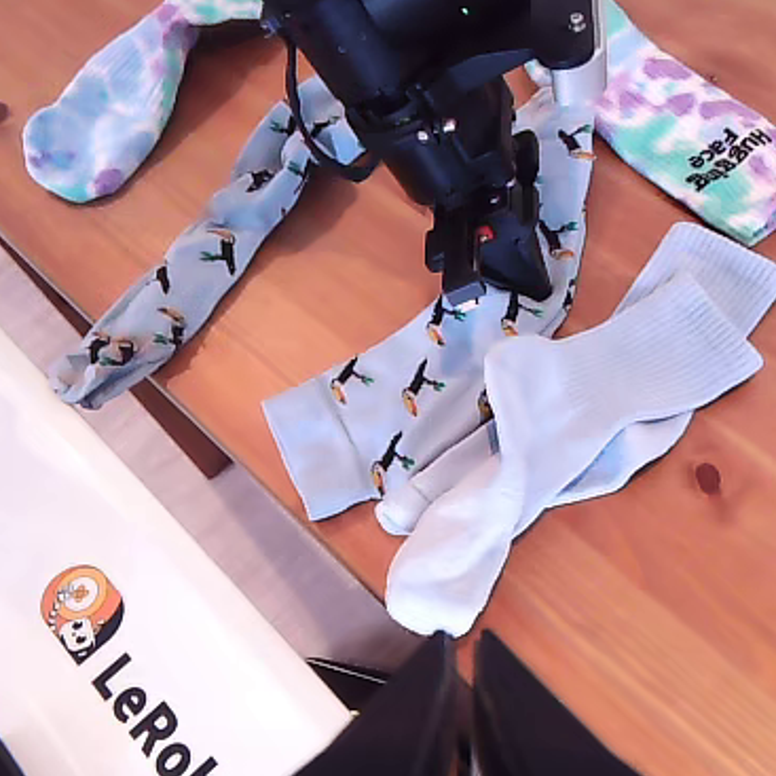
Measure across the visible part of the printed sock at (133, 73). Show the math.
True size ~ 5.8 cm
Endpoints: (106, 47), (169, 109)
Size in the image = sqrt((169 - 106)**2 + (109 - 47)**2) = 88 px
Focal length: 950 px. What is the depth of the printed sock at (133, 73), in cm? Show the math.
Depth = focal length * true size / size in the image = 950 * 5.8 / 88 = 62.6 cm
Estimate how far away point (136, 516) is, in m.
0.477
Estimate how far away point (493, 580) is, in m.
0.413
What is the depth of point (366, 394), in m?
0.494
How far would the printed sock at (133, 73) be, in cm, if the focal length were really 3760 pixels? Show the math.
Depth = focal length * true size / size in the image = 3760 * 5.8 / 88 = 247.8 cm
